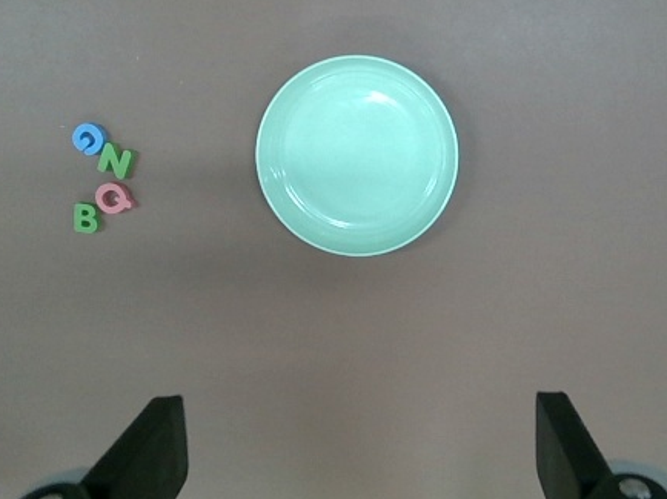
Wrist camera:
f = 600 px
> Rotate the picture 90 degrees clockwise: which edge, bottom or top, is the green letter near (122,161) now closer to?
Top
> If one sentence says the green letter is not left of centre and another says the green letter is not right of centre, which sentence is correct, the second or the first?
The second
